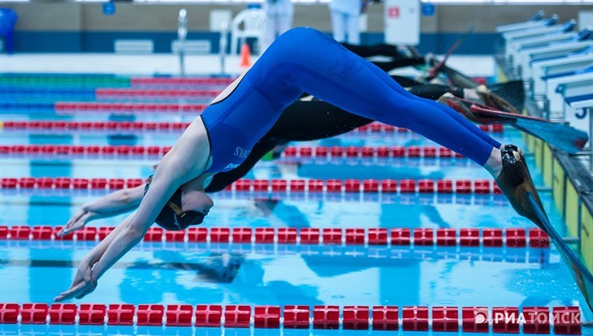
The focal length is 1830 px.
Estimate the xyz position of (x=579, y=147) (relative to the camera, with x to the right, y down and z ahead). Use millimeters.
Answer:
(1181, -86, 7644)

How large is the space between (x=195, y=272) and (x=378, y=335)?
179 cm

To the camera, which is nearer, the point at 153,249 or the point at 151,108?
the point at 153,249

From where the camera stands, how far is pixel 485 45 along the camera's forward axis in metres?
33.7

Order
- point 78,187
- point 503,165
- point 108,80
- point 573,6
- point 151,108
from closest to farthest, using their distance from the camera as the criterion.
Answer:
point 503,165, point 78,187, point 151,108, point 108,80, point 573,6

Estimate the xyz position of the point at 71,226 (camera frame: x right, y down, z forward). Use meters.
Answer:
(-0.91, 0.24, 7.44)

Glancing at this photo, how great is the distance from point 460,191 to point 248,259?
10.2ft

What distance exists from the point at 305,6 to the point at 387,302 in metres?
27.2

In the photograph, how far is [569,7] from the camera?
107ft

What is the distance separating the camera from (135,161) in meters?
14.3

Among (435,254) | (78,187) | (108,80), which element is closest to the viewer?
(435,254)

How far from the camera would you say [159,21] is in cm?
3561

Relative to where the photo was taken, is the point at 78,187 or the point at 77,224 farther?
the point at 78,187

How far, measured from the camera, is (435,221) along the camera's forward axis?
10250 mm

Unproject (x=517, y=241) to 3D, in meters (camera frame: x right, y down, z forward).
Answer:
(1.12, 0.37, 9.27)

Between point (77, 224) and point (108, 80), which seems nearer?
point (77, 224)

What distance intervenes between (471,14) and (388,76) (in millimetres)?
27304

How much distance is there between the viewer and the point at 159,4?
35.4 m

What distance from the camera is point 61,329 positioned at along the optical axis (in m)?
7.12

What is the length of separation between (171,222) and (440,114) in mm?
1041

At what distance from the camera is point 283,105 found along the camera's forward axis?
651cm

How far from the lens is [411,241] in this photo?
9.43m

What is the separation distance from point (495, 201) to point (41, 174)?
3677 mm
